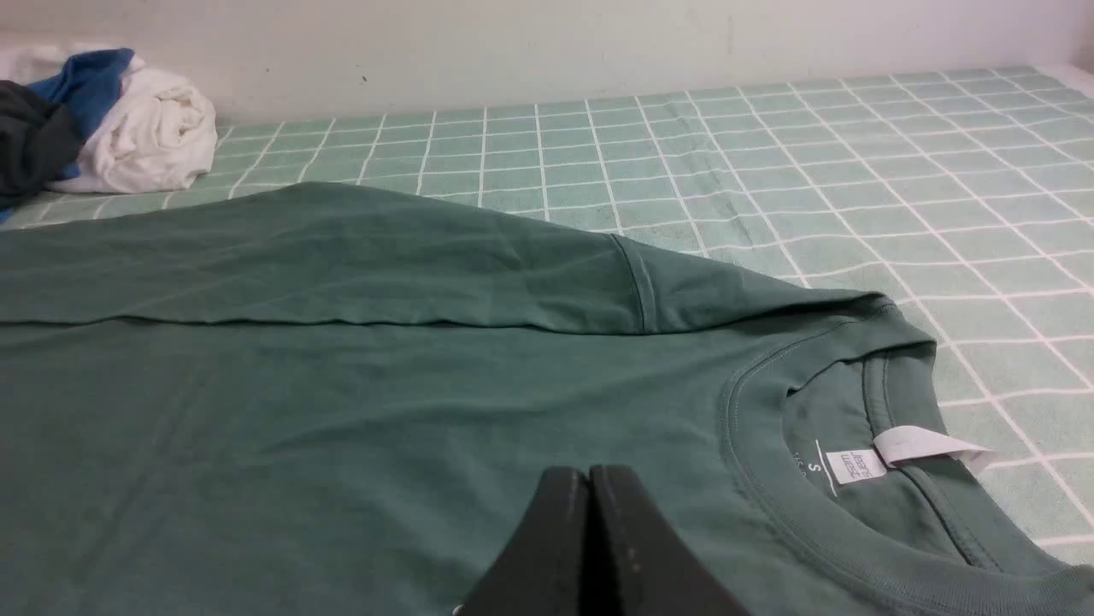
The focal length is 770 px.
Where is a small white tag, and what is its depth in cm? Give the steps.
Pixel: (856, 464)
Edges: (832, 469), (879, 459)
Span in the image = sqrt((879 - 832)**2 + (469 - 459)**2) = 48 px
Physical span ~ 2.1 cm
Depth = focal length * physical span / span in the image = 770 * 2.1 / 48 = 33.7 cm
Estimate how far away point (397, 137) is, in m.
0.689
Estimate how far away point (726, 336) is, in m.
0.400
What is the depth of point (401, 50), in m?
0.718
